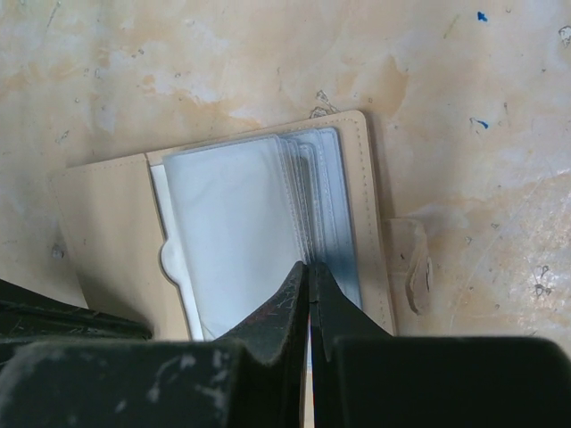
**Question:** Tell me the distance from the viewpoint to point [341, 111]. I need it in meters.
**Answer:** 0.144 m.

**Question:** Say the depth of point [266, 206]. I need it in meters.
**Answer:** 0.154 m.

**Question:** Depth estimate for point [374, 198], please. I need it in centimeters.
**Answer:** 14.1 cm.

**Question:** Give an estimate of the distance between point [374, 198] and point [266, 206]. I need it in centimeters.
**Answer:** 4.2 cm.

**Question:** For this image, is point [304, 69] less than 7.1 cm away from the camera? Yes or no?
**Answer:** No.

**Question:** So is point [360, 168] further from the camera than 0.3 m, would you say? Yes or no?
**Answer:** No.

